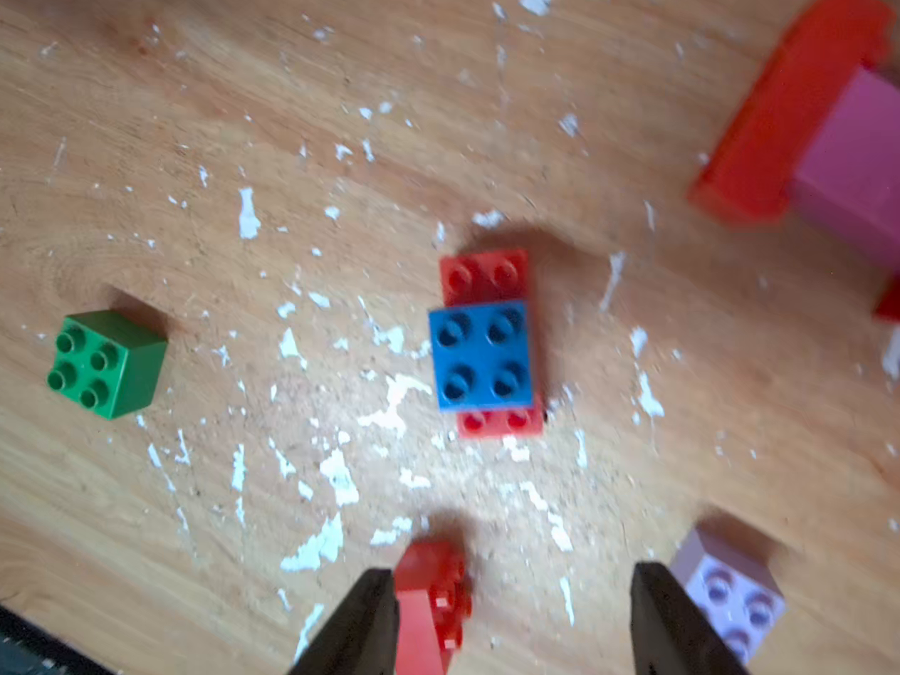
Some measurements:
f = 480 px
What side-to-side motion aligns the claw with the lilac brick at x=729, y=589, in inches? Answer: right by 3.0 inches
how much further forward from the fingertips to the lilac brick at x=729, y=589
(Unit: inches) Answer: 2.0 inches
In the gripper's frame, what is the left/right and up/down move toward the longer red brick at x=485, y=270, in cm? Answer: left by 1.1 centimetres / up by 2.7 centimetres
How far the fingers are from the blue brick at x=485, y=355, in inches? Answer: 2.8 inches
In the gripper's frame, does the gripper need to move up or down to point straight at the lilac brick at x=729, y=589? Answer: down
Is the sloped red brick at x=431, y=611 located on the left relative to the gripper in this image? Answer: yes
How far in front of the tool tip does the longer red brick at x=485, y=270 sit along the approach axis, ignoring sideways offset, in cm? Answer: 9.4 centimetres
